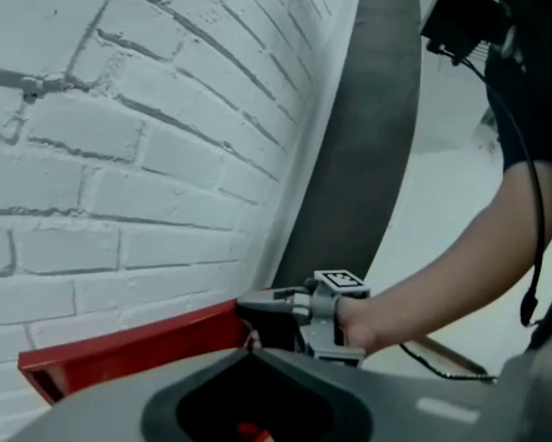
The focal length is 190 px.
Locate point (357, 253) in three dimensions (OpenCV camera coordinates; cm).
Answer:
(17.9, 6.6, 40.5)

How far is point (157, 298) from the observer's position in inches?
9.05

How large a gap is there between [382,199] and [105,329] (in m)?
0.55

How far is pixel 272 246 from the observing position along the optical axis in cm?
44.8

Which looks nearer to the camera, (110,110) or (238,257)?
(110,110)

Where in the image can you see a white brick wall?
(60, 177)

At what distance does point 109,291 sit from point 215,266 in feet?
0.61

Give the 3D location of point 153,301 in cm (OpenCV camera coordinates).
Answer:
(-18.0, 11.6, 22.4)

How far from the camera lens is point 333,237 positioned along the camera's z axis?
43.4cm

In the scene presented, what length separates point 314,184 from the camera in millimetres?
472

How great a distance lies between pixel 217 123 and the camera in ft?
0.83

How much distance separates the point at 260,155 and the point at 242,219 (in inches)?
4.87

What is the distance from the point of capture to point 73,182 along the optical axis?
0.12m

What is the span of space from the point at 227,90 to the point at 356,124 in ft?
1.09

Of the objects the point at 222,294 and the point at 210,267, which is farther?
the point at 222,294

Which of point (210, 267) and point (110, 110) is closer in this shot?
point (110, 110)

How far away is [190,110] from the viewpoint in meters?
0.21

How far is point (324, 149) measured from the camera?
1.557 ft
